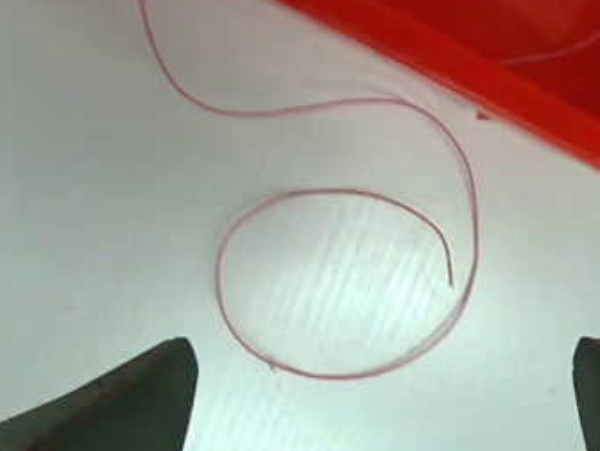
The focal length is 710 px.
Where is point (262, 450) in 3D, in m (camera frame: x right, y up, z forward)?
(-0.016, -0.096, 0.298)

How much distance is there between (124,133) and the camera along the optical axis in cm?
27.3

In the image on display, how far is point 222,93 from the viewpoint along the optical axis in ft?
0.905

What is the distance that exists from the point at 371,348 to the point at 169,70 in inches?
5.39

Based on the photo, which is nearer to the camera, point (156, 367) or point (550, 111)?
point (156, 367)

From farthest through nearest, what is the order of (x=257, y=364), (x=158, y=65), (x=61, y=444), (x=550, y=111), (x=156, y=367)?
(x=257, y=364) > (x=158, y=65) > (x=550, y=111) > (x=156, y=367) > (x=61, y=444)

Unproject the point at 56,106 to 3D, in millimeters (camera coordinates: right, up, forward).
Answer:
(-87, 42, 269)

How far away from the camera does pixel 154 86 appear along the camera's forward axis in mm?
272

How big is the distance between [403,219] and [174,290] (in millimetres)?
97

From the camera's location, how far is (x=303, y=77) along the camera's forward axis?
10.96 inches

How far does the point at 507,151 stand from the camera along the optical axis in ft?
0.963

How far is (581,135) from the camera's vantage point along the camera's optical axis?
0.704ft

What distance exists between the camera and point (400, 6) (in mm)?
276

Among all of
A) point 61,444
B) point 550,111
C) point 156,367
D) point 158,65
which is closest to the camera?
point 61,444

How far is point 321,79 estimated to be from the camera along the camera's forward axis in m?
0.280

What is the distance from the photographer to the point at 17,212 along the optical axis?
0.272 meters

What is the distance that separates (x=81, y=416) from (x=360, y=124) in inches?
7.94

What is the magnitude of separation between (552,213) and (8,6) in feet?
0.742

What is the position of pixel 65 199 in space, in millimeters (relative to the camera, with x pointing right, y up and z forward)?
(-86, 9, 274)

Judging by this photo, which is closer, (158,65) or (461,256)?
(158,65)

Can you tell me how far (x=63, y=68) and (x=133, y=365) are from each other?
170 mm

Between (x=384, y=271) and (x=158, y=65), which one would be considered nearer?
(x=158, y=65)

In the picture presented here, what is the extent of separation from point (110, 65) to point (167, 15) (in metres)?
0.028
